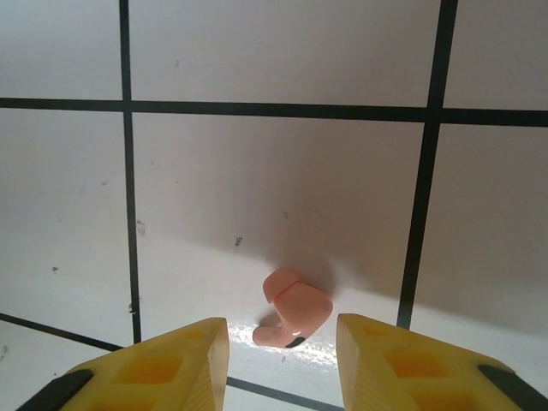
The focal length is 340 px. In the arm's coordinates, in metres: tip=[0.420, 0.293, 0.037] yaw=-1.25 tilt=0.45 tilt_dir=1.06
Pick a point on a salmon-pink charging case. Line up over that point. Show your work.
Salmon-pink charging case: pixel (303, 307)
Where the gripper would land: (290, 318)
Gap right in the image ≈ 0.004 m
Gap up in the image ≈ 0.003 m
Image right, in the arm's axes = (cos(yaw), sin(yaw)) = (cos(-1.25), sin(-1.25)) = (0.315, -0.949)
Image up, in the arm's axes = (-sin(yaw), cos(yaw)) = (0.949, 0.315)
Move = gap right × image right + gap up × image up = 0.004 × (0.315, -0.949) + 0.003 × (0.949, 0.315) = (0.004, -0.003) m
New position = tip + move = (0.420, 0.293) + (0.004, -0.003) = (0.424, 0.290) m
Distance to move = √(0.004² + (-0.003)²) = 0.005 m
Lined up before moving (within 0.02 m)? 0.005 < 0.02, so yes
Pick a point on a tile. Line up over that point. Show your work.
Tile: pixel (324, 51)
Where the gripper would land: (290, 318)
Gap right in the image ≈ 0.009 m
Gap up in the image ≈ 0.078 m
Image right, in the arm's axes = (cos(yaw), sin(yaw)) = (cos(-1.25), sin(-1.25)) = (0.315, -0.949)
Image up, in the arm's axes = (-sin(yaw), cos(yaw)) = (0.949, 0.315)
Move = gap right × image right + gap up × image up = 0.009 × (0.315, -0.949) + 0.078 × (0.949, 0.315) = (0.077, 0.016) m
New position = tip + move = (0.420, 0.293) + (0.077, 0.016) = (0.497, 0.309) m
Distance to move = √(0.077² + 0.016²) = 0.079 m
Lined up before moving (within 0.02 m)? 0.079 ≥ 0.02, so no
